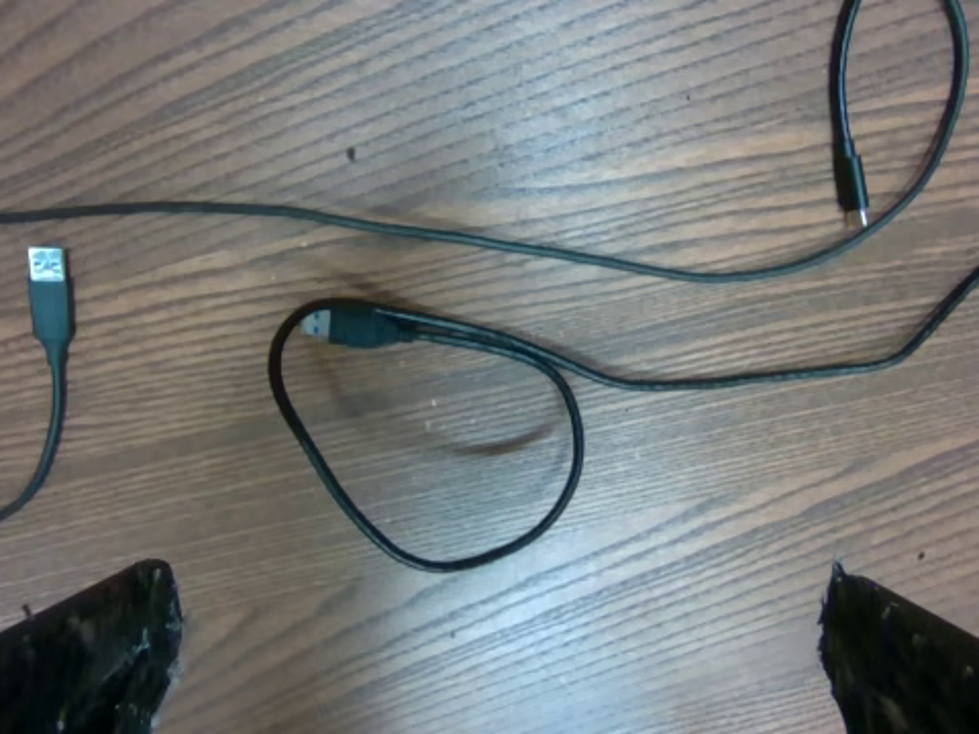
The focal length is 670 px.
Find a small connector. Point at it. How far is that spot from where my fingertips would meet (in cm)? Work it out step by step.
Where the fingertips would meet: pixel (505, 602), depth ~ 9.5 cm
Small connector: pixel (49, 284), depth ~ 26.7 cm
Ahead = object depth - fingertip depth = 26.7 - 9.5 = 17.2 cm
Right of the fingertips ~ -18.7 cm
Down from the fingertips ~ -6.8 cm
Total distance = sqrt(ahead**2 + right**2 + down**2) = sqrt(17.2**2 + (-18.7)**2 + (-6.8)**2) = 26.3 cm
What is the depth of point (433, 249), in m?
0.283
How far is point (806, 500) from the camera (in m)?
0.325
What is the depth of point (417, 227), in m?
0.280
